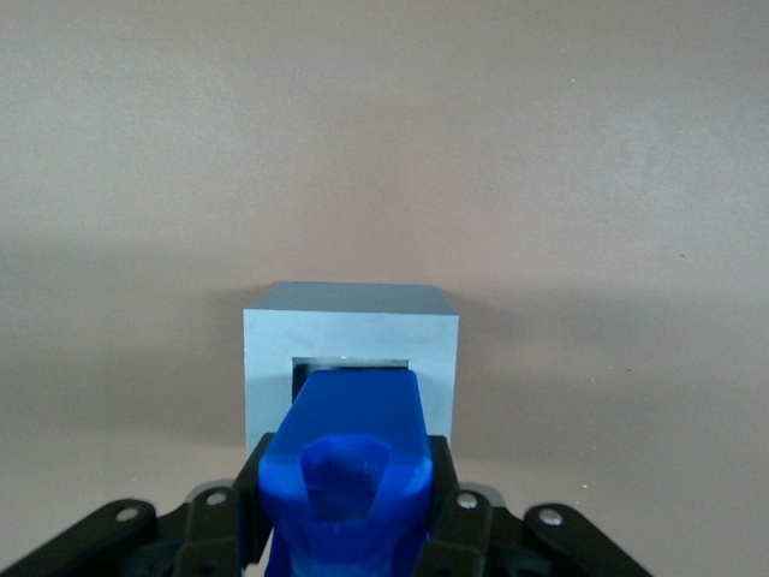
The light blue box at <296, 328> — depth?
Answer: 7.7 in
